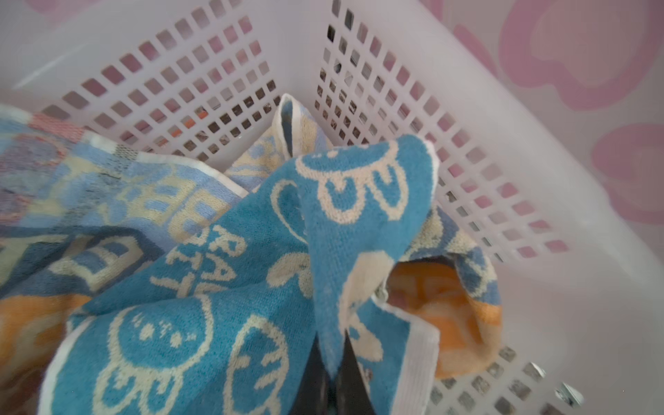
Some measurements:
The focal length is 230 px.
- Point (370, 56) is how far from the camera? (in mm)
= 128
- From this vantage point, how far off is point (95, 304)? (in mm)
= 137
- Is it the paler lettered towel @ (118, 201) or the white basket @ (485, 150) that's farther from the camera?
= paler lettered towel
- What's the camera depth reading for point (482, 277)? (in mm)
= 119
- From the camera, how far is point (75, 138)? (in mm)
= 113
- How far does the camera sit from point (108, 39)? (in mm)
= 106
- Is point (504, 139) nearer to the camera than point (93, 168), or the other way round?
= point (504, 139)
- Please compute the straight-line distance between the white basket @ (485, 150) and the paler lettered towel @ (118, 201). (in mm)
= 213
